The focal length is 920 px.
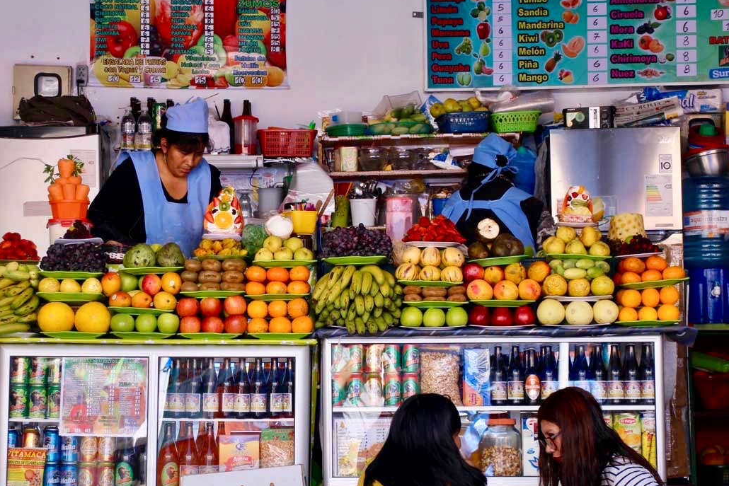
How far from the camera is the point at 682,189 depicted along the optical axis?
6893 millimetres

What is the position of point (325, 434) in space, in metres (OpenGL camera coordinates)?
(-0.19, -0.91, -4.39)

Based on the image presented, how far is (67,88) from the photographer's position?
7.15 m

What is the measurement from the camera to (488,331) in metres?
4.40

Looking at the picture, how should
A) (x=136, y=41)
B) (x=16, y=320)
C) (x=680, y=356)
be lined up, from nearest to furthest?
(x=16, y=320), (x=680, y=356), (x=136, y=41)

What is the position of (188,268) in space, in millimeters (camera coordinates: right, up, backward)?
(-853, -124, -4424)

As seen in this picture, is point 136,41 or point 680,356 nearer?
point 680,356

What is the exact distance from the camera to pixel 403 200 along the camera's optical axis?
6.96 metres

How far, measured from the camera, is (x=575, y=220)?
15.7 ft

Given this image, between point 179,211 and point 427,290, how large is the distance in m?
1.74

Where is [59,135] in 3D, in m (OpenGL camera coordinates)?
(-2.26, 0.80, -6.75)

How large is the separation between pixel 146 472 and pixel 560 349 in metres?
2.07

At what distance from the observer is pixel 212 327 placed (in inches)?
171

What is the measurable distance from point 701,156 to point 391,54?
2501mm

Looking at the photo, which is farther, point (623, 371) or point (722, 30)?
point (722, 30)

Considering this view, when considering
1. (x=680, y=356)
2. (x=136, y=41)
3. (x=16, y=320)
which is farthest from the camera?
(x=136, y=41)

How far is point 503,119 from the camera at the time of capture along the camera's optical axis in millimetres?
6912

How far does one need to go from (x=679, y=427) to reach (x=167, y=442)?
2.97m

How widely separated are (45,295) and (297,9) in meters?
3.85

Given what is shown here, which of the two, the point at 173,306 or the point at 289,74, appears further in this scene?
the point at 289,74

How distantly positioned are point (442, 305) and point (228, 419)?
1.16 metres

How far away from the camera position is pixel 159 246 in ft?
15.0

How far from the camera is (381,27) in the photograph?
292 inches
